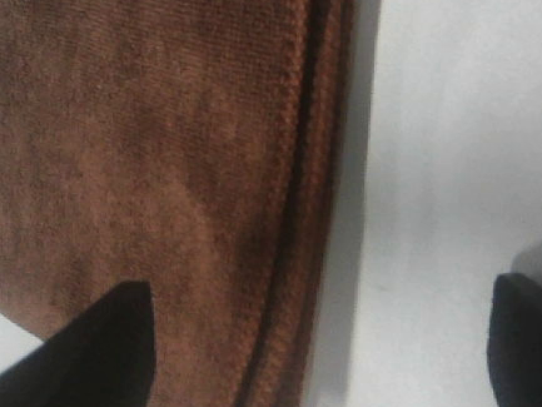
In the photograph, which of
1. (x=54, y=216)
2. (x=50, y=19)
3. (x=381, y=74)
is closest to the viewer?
(x=381, y=74)

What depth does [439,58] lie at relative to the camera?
0.122m

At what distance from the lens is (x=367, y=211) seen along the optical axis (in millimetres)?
142

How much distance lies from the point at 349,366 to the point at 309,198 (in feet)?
0.165

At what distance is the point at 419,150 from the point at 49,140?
0.380ft

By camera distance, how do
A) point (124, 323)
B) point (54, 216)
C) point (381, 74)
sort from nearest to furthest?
point (124, 323) < point (381, 74) < point (54, 216)

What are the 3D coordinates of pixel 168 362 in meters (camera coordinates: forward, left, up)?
(0.178, 0.028, -0.043)

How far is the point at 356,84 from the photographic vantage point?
0.132 m

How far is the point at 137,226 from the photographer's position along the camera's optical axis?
175 millimetres

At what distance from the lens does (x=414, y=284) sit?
14.3cm

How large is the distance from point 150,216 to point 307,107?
0.200ft

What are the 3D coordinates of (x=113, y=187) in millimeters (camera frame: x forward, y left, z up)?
(178, 44, 5)

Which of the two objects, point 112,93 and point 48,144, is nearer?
point 112,93

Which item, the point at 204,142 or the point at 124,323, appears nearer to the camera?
the point at 124,323

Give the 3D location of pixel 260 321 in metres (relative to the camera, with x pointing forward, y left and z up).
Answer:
(0.150, 0.002, -0.028)

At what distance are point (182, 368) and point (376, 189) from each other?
75 millimetres

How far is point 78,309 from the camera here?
20.2 cm

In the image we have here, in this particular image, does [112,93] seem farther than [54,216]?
No

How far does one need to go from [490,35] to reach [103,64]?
0.101 meters

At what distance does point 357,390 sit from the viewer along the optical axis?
0.162 m

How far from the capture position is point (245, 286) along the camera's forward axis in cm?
15.1

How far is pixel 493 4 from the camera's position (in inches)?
4.40
